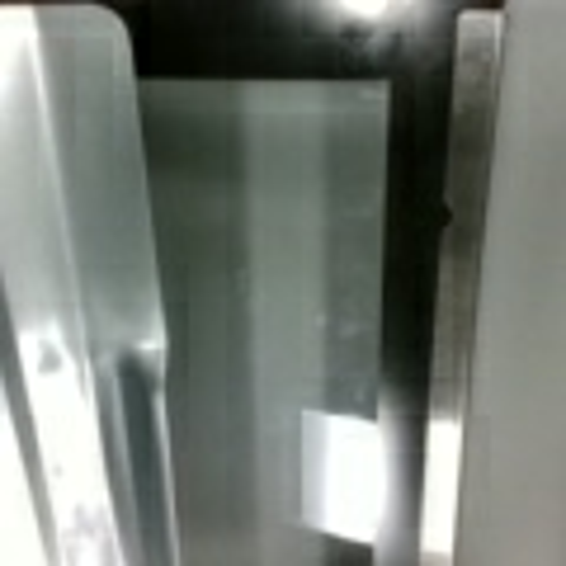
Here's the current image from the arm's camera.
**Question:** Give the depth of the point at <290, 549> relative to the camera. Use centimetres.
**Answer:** Close to 32.8 centimeters.

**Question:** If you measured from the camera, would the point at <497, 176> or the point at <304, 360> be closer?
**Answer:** The point at <497, 176>, it seems.

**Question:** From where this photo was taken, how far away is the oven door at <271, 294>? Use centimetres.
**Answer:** The oven door at <271, 294> sits about 27.8 centimeters away.

